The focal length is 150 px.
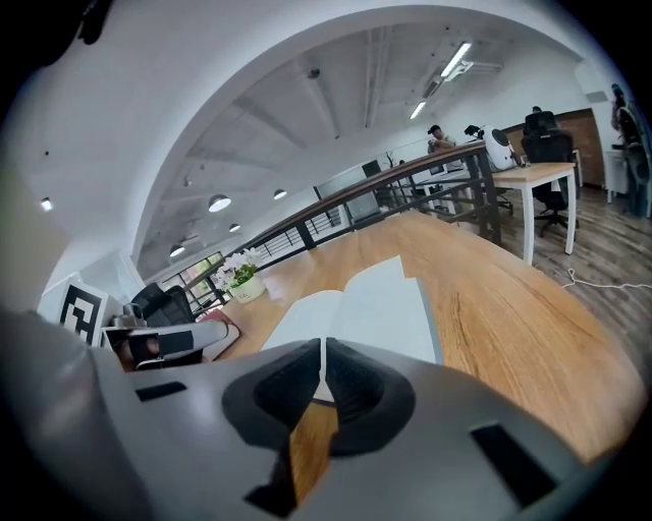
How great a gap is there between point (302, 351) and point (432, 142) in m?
3.47

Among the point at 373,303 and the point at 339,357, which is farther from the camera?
the point at 373,303

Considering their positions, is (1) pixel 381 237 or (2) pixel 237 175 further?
(2) pixel 237 175

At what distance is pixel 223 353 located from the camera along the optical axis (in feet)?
1.01

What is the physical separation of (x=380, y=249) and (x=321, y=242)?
1.977 ft

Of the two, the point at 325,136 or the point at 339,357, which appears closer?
the point at 339,357

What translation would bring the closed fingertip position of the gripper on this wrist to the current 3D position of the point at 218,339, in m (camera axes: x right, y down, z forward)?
(-0.109, 0.030, 0.031)

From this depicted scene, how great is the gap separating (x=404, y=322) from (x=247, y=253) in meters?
0.56

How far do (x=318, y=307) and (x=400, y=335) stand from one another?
7.36 inches

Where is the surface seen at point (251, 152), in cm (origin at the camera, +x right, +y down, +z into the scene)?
(-213.1, -319.5, 360.5)

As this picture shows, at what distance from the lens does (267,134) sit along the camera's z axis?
129.21 inches

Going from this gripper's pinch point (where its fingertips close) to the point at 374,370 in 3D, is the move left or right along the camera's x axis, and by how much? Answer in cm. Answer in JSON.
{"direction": "right", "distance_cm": 3.1}

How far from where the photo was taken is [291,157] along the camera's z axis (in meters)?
4.83

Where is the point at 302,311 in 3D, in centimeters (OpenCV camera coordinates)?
(-5.3, 11.0, 33.6)

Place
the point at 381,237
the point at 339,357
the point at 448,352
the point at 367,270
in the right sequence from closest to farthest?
the point at 339,357, the point at 448,352, the point at 367,270, the point at 381,237

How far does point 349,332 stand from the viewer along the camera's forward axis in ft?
0.70

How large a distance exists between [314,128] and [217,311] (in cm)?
547.0

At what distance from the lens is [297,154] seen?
188.09 inches

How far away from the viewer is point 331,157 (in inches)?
196.11

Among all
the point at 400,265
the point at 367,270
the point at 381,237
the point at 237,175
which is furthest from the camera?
the point at 237,175

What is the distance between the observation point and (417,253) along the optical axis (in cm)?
33.0

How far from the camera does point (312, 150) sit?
4.72 m

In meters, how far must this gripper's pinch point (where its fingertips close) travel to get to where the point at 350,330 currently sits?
0.13

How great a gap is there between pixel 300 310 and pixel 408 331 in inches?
9.45

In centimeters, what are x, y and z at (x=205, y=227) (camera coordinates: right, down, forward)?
(-469.6, -140.0, 505.4)

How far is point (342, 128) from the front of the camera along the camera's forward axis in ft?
13.83

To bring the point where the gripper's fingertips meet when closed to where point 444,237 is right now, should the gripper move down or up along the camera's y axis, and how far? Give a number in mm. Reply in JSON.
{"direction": "up", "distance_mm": 118}
